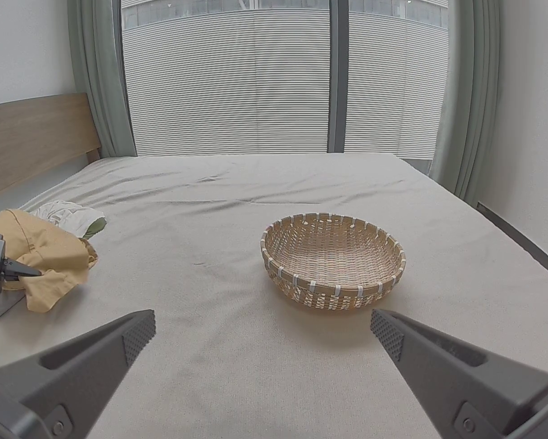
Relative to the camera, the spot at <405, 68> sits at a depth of 1126 millimeters.
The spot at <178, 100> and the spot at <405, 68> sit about 1432 millimeters from each other.
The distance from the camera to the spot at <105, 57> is 993 millimeters.
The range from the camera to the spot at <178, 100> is 1307 millimeters.
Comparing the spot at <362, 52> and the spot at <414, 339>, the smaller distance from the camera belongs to the spot at <414, 339>.
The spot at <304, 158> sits 1241 millimeters from the camera.
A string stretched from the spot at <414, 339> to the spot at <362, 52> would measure 1502 millimeters.
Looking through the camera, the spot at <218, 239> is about 595 millimeters away.
